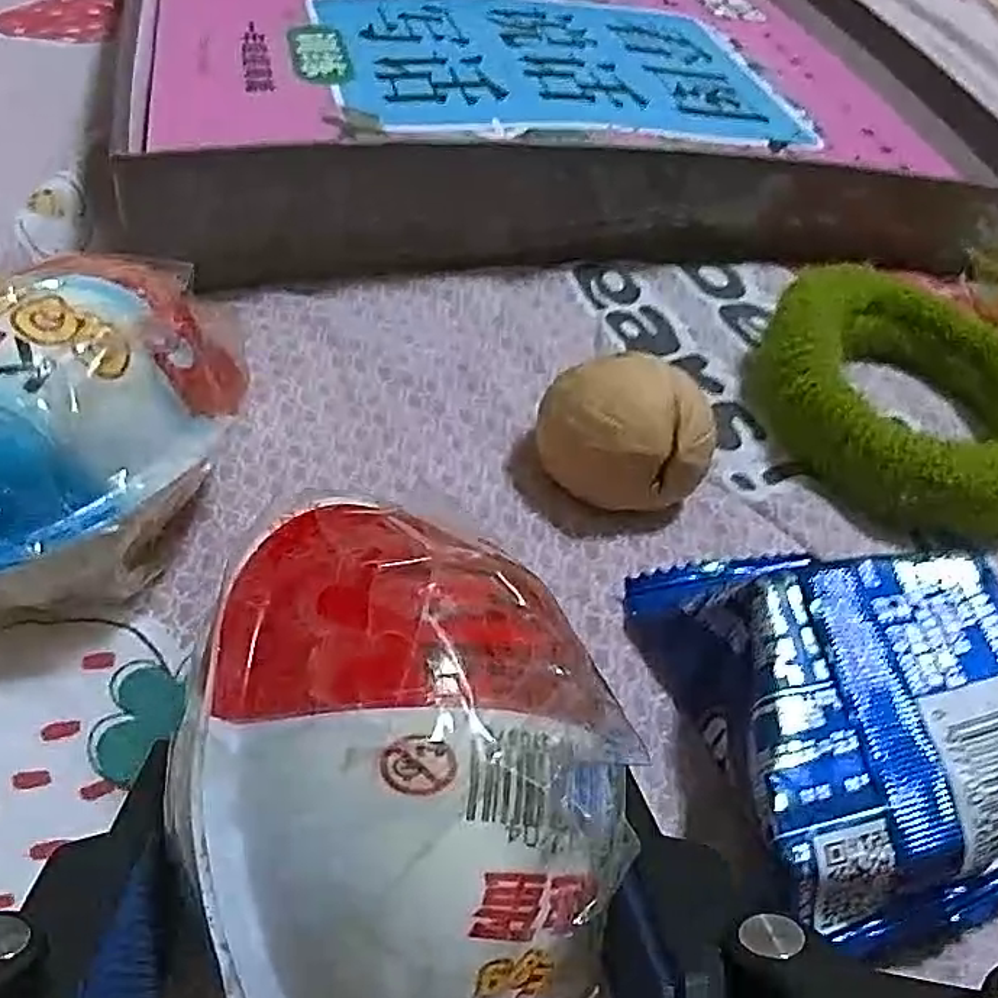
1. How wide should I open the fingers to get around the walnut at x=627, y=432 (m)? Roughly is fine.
0.03 m
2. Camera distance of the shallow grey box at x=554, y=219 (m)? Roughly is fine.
0.21 m
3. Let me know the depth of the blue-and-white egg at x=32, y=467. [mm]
114 mm
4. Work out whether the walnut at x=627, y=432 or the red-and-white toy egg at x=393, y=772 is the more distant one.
the walnut
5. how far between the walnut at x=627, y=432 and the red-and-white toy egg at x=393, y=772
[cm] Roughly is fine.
9 cm
